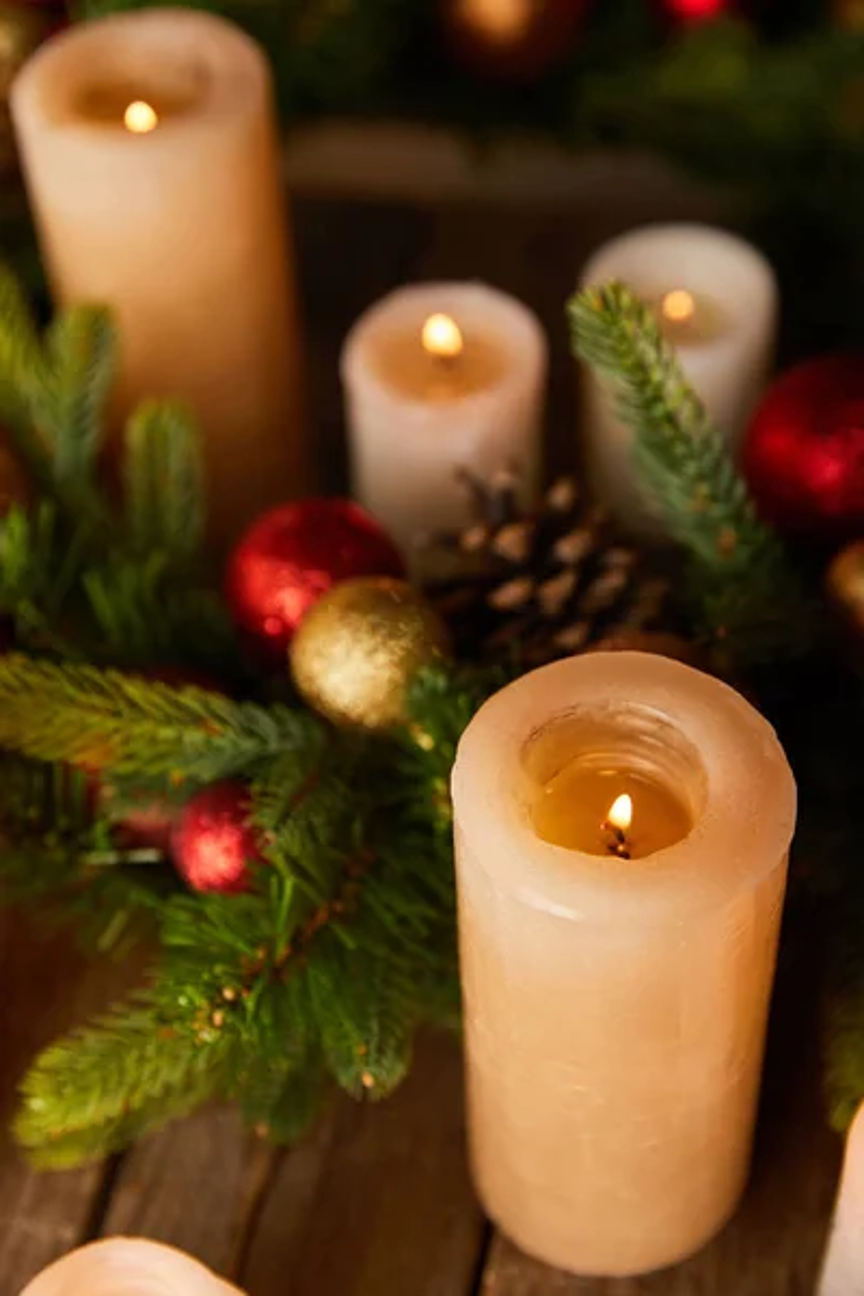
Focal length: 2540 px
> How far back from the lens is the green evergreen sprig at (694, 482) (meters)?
About 0.668 meters from the camera.
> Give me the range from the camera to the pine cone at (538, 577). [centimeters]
Estimated at 71.7 centimeters.
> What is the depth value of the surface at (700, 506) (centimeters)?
It's about 67.2 centimeters away.
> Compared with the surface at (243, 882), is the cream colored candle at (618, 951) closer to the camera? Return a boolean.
True
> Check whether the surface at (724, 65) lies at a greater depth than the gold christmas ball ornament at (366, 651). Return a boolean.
True
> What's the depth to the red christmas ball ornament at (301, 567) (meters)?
That's 0.692 meters.
